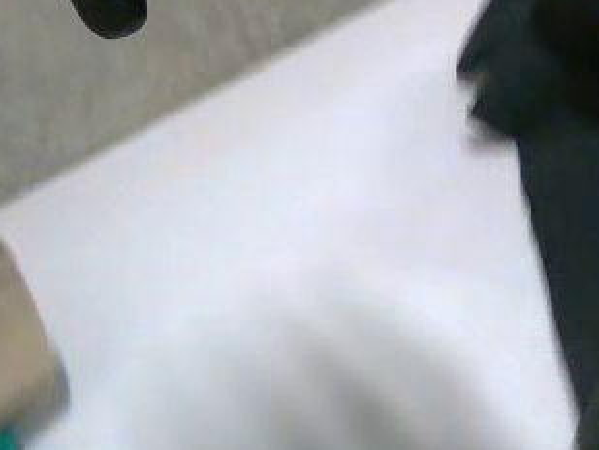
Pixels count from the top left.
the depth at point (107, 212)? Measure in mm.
531
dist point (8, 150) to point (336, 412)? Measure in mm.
469
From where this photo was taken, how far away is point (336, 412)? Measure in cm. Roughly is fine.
27
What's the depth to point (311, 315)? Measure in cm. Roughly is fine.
32
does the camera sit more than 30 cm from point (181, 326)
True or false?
True
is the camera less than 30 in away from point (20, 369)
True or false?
True
